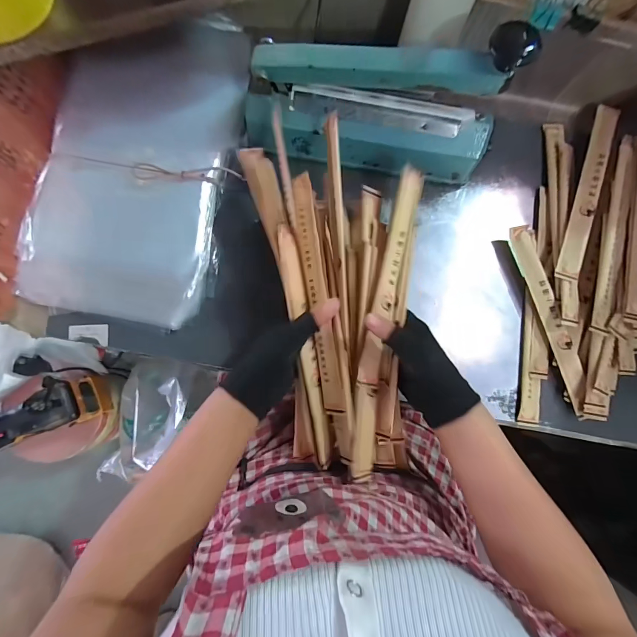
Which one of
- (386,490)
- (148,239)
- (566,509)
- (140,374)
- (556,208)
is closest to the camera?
(386,490)

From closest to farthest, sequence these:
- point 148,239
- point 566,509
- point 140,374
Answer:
point 148,239 < point 140,374 < point 566,509

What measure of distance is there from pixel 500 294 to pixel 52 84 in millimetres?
638

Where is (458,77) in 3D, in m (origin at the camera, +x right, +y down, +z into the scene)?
(0.140, -0.242, 0.331)

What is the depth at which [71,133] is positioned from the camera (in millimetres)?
425

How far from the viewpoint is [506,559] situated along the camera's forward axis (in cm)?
29.0

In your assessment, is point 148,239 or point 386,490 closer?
point 386,490

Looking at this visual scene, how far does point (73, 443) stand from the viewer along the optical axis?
2.805ft

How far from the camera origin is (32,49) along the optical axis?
33.2 centimetres

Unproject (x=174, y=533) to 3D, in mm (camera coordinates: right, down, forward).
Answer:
(-125, 187, 287)

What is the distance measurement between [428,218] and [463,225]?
0.050 metres

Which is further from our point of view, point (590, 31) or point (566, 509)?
point (566, 509)

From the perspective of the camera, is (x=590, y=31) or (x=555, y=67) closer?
(x=590, y=31)

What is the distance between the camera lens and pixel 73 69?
423mm

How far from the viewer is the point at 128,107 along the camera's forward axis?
450 mm

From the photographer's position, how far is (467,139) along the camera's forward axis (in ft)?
1.306

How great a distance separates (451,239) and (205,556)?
44.4 cm

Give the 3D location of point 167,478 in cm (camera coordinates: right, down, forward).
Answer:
(-13.6, 14.5, 29.8)

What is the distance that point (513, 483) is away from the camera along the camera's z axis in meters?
0.302

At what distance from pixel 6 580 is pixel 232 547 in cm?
86.1

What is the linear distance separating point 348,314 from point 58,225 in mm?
374

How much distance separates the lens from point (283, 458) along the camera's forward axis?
41.5 centimetres

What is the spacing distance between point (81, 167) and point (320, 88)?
1.028 ft
